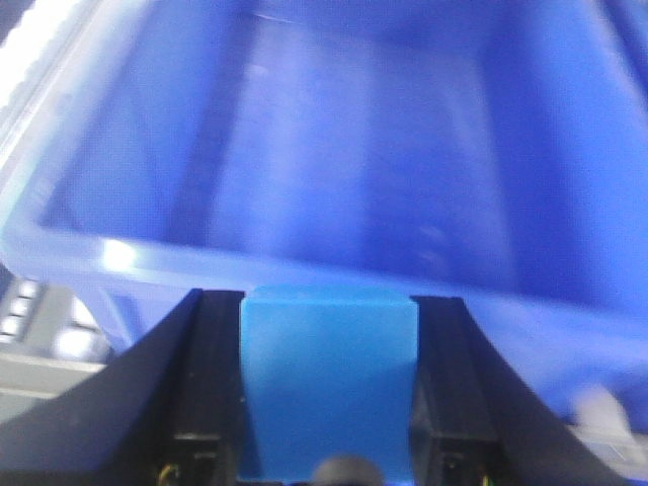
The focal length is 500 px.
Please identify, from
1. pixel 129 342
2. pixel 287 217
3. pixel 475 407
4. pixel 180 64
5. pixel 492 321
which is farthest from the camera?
pixel 287 217

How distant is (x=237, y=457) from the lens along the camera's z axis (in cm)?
9.3

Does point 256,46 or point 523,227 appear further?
point 256,46

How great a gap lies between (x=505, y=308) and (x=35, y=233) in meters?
0.216

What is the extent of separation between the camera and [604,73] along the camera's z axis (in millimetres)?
374

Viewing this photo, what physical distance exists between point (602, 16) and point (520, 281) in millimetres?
222

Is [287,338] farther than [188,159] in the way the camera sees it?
No

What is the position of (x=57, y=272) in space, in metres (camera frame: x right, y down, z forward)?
(-0.113, 0.023, 0.223)

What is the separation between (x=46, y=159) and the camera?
0.241 meters

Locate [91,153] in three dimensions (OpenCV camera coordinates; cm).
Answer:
(-11.5, -3.5, 26.2)

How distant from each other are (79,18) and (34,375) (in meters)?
0.381

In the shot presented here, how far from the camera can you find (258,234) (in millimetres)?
425

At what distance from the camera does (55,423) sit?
6.6 cm

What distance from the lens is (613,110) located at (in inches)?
14.04

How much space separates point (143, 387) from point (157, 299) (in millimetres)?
173

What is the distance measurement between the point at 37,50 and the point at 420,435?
0.567 metres

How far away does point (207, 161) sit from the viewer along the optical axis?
1.530 ft

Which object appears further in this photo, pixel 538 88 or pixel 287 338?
pixel 538 88

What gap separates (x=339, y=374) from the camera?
0.315ft

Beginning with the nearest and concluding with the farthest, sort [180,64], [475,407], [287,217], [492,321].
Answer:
[475,407] → [492,321] → [180,64] → [287,217]

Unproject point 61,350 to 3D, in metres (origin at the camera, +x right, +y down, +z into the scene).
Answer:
(-0.169, 0.088, 0.341)

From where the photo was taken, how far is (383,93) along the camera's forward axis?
0.556 metres
